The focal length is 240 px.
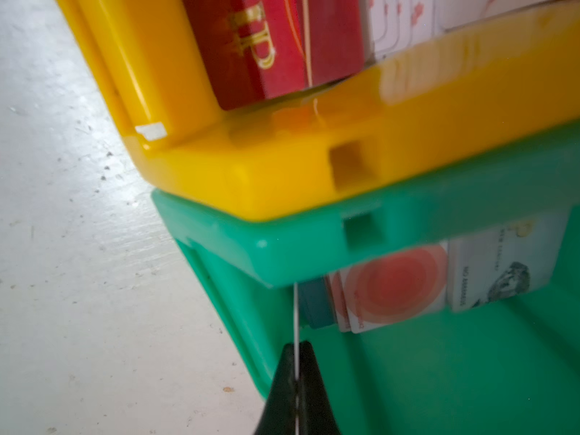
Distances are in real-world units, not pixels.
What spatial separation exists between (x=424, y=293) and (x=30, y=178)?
192 mm

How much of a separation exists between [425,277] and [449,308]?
0.028 meters

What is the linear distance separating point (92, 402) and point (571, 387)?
0.272m

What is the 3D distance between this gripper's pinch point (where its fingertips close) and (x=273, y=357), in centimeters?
1.3

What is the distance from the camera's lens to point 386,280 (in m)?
0.120

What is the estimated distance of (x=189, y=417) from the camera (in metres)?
0.190

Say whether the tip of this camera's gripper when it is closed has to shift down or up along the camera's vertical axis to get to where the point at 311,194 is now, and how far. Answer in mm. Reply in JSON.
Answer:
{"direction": "up", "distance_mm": 53}

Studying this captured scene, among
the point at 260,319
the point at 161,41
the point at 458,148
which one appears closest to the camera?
the point at 458,148

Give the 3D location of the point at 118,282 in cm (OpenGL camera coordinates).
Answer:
(-9.3, -3.3, -13.7)

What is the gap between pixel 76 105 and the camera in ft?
0.330

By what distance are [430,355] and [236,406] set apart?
148 mm

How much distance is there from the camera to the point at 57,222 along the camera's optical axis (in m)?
0.120

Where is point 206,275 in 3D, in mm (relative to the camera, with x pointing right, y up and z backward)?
(-32, -21, -96)

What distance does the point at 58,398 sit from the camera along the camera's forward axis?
0.174m

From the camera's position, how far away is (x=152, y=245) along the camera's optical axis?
0.128 m

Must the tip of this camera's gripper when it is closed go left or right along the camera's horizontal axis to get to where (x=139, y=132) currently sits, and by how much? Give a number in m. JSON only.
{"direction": "left", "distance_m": 0.041}

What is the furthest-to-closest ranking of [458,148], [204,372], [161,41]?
1. [204,372]
2. [161,41]
3. [458,148]

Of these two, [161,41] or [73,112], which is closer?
[161,41]

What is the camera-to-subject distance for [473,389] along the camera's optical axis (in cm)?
10.3

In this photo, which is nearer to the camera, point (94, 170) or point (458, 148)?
point (458, 148)

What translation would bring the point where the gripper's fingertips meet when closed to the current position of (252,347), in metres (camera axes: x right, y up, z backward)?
(-0.018, -0.002, -0.011)

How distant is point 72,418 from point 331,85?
0.268 meters

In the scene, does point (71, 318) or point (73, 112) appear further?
point (71, 318)

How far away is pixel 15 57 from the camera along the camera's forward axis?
0.306 ft

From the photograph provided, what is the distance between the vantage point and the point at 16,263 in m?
0.129

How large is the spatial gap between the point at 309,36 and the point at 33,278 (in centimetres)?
17.2

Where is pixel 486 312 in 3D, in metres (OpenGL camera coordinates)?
(0.104, -0.047, -0.125)
